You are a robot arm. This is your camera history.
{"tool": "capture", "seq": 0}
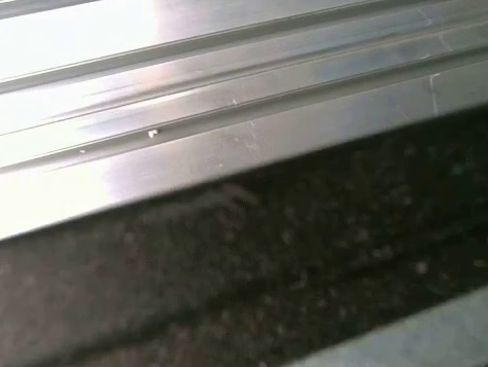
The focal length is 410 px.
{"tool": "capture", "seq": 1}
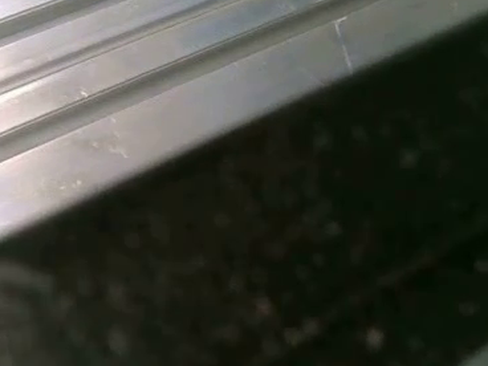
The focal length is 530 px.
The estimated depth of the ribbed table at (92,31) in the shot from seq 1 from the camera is 20 cm.
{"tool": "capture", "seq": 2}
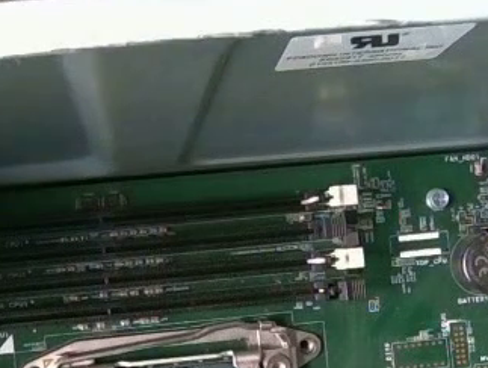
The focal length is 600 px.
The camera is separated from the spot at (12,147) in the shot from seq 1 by 18 cm.
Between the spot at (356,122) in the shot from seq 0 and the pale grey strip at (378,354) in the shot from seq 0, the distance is 20 cm.
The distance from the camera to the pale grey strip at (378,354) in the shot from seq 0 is 3 cm.
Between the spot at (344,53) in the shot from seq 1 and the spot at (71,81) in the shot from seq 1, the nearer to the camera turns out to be the spot at (71,81) in the shot from seq 1.
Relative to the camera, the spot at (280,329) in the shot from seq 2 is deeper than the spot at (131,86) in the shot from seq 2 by 9 cm.
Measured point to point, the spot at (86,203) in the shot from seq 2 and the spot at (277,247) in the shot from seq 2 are 7 cm apart.
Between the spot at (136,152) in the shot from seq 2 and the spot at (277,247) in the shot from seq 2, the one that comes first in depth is the spot at (136,152) in the shot from seq 2.
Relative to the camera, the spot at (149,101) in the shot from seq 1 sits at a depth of 20 cm.
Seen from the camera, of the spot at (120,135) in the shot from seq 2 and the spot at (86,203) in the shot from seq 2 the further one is the spot at (86,203) in the shot from seq 2.
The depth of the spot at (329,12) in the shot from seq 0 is 22 cm.
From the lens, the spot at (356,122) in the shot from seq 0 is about 21 cm away.
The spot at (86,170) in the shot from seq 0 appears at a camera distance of 19 cm.
